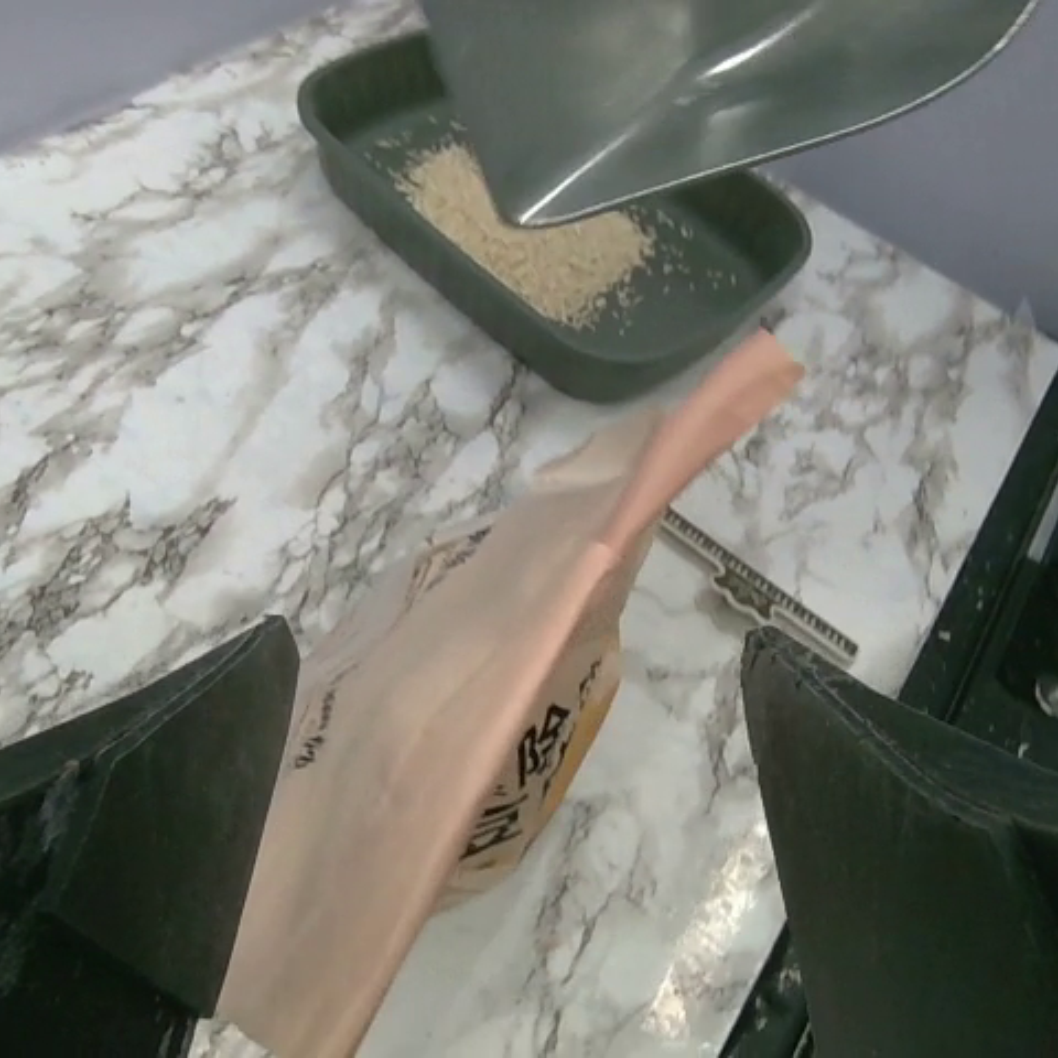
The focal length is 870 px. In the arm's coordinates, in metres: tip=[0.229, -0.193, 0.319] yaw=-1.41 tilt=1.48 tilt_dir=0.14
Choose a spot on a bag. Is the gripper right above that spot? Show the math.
Bag: at (455, 695)
Spot straight below the gripper: (500, 699)
Offset right in the picture: about -0.008 m
Offset up in the picture: about 0.006 m
Picture right, in the arm's axes = (cos(yaw), sin(yaw)) = (cos(-1.41), sin(-1.41)) = (0.160, -0.987)
Picture up, in the arm's axes = (-sin(yaw), cos(yaw)) = (0.987, 0.160)
Move = offset right * picture right + offset up * picture up = -0.008 * (0.160, -0.987) + 0.006 * (0.987, 0.160) = (0.005, 0.009) m
Target = tip + move = (0.229, -0.193) + (0.005, 0.009) = (0.234, -0.184) m
Length of the move = sqrt(0.005^2 + 0.009^2) = 0.010 m
Lined up (within 0.02 m)? 0.010 < 0.02, so yes
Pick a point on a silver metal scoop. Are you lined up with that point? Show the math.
Silver metal scoop: at (594, 104)
Spot straight below the gripper: (500, 699)
Offset right in the picture: about 0.007 m
Offset up in the picture: about 0.097 m
Picture right, in the arm's axes = (cos(yaw), sin(yaw)) = (cos(-1.41), sin(-1.41)) = (0.160, -0.987)
Picture up, in the arm's axes = (-sin(yaw), cos(yaw)) = (0.987, 0.160)
Move = offset right * picture right + offset up * picture up = 0.007 * (0.160, -0.987) + 0.097 * (0.987, 0.160) = (0.097, 0.009) m
Target = tip + move = (0.229, -0.193) + (0.097, 0.009) = (0.326, -0.184) m
Length of the move = sqrt(0.097^2 + 0.009^2) = 0.097 m
Lined up (within 0.02 m)? 0.097 >= 0.02, so no
